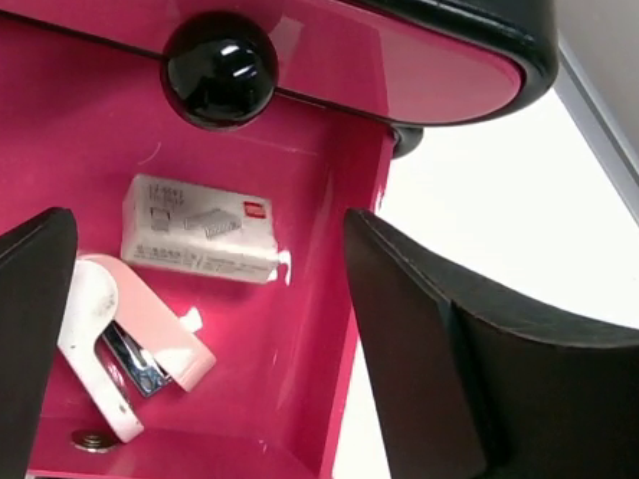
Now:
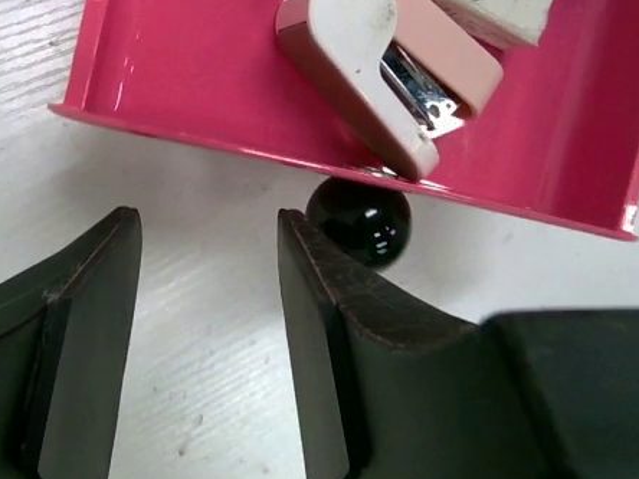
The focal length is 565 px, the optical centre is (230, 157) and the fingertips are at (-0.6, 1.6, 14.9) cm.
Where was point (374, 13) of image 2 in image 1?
[97, 303]
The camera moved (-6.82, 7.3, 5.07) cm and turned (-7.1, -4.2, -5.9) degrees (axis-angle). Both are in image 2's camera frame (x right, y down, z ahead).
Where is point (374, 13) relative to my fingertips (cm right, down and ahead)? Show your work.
In image 1: (97, 303)
Lens distortion: small
With the camera's turn undone = (97, 303) rotated by (7.1, 4.2, 5.9) degrees = (132, 217)
Parallax in x = 132 - 374 = -242 px
Pixels from centre = 132 - 230 = -98 px
Depth = (focal length * move right - pixels from centre * move ahead) / parallax = (565 * (-6.82) - (-98) * 5.07) / (-242) = (-3853.3 - (-496.86)) / (-242) = -3356.44 / (-242) = 13.9 cm
Right of the camera = (x - centre x) * depth / focal length = (374 - 230) * 13.9 / 565 = 3.5 cm
Down from the camera = (y - centre y) * depth / focal length = (13 - 157) * 13.9 / 565 = -3.5 cm
From the fingertips = (right, down, depth) - fingertips = (3.5, -3.5, 13.9) - (-0.6, 1.6, 14.9) = (4.1, -5.1, -1.0) cm
Between the fingers? no
